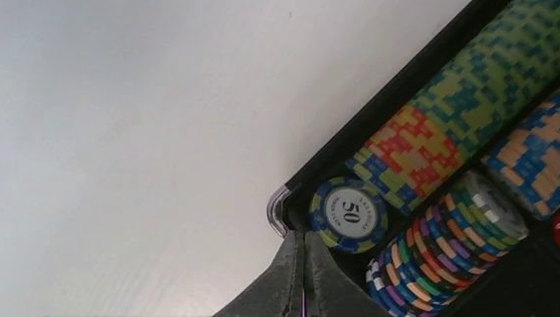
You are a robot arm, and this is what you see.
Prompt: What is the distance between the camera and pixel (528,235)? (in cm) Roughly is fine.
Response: 19cm.

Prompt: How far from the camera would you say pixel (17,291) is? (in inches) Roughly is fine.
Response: 11in.

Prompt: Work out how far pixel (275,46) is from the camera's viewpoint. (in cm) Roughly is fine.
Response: 26cm.

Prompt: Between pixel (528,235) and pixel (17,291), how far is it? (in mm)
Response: 309mm.

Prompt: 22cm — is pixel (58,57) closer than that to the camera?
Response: No.

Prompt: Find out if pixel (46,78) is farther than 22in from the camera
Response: No.

